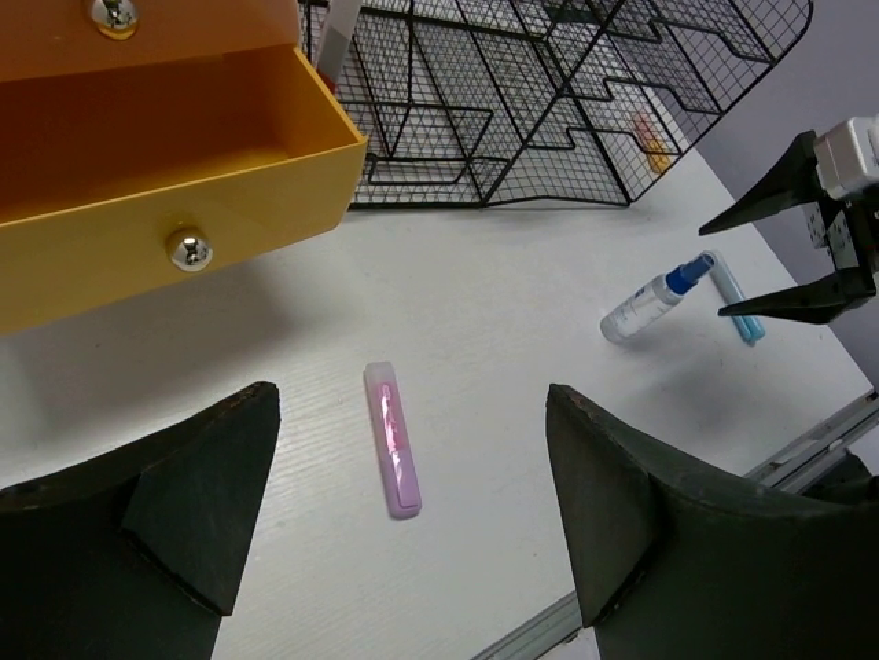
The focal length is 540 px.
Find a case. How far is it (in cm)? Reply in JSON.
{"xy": [392, 440], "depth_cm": 40.4}
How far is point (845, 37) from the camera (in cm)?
65.3
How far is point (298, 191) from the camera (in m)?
0.302
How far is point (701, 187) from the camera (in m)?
0.739
